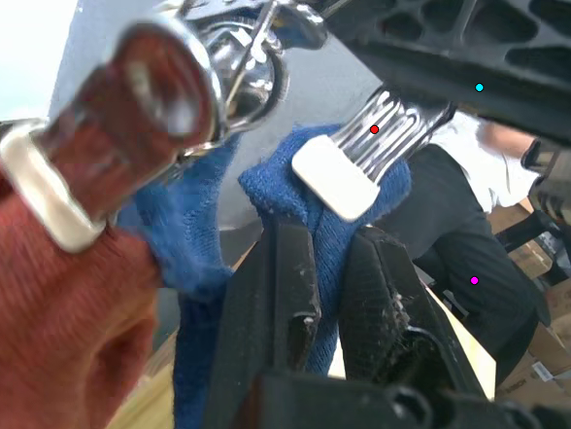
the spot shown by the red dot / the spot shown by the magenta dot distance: 38.6 inches
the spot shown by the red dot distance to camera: 3.3 inches
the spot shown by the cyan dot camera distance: 2.9 inches
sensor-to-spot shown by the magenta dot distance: 36.9 inches
